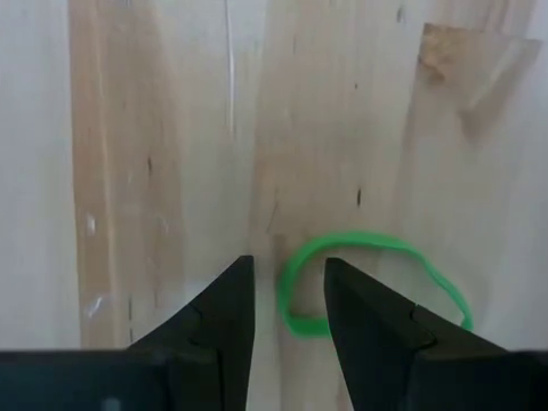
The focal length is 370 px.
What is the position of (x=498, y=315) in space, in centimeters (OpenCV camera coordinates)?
(8.3, 4.1, 13.9)

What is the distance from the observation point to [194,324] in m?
0.065

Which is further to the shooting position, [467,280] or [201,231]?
[467,280]

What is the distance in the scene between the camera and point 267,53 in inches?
3.74

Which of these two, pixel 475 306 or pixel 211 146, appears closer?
pixel 211 146

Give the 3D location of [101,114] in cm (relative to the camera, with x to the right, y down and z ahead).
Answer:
(-4.3, -2.2, 8.9)

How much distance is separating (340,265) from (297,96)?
4.7 cm

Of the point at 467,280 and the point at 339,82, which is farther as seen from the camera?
the point at 467,280

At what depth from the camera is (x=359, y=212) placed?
0.114 m

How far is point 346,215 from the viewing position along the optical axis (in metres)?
0.113

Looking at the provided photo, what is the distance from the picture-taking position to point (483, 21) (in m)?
0.107

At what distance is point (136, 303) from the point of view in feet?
0.342

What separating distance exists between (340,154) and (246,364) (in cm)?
6.2

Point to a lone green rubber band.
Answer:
(367, 239)

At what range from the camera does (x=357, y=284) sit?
8.6 centimetres

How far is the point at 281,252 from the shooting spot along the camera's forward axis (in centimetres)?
11.1

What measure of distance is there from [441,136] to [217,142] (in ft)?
0.221

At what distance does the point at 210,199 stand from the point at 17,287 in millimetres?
57
